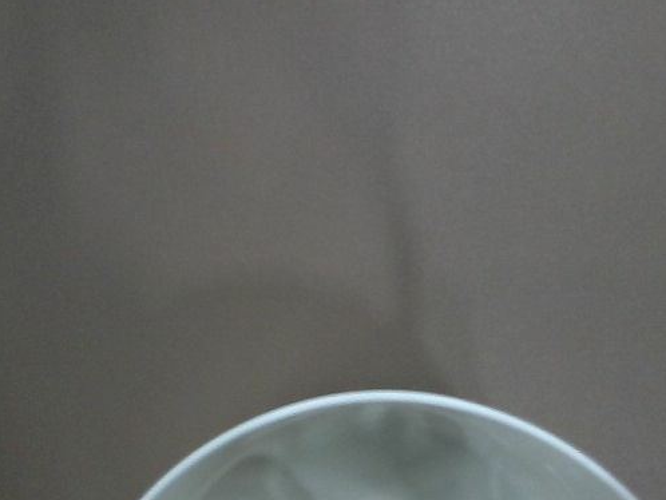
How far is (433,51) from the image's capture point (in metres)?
0.165

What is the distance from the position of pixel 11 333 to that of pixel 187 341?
0.142ft

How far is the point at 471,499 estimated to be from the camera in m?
0.149

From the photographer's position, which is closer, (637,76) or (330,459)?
(330,459)

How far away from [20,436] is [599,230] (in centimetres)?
15.7

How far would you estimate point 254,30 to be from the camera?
16.1cm

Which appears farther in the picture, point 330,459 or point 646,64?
point 646,64

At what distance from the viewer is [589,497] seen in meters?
0.124

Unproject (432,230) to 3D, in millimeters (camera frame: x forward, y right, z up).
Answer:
(162, 26, 5)

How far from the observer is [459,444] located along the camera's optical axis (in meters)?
0.149

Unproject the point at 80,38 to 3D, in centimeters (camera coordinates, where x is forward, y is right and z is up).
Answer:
(15.7, -6.3, 5.3)

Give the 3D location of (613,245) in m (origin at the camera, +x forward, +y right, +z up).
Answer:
(0.167, 0.074, 0.001)

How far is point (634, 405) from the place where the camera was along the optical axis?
16.5 centimetres

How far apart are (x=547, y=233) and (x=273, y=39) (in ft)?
0.286

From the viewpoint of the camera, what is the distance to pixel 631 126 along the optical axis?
169 mm

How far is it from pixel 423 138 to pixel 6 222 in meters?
0.107

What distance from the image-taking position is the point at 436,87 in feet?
0.539

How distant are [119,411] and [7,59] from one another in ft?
0.303

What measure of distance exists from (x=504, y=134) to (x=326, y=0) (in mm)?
58

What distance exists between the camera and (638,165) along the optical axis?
0.168 meters
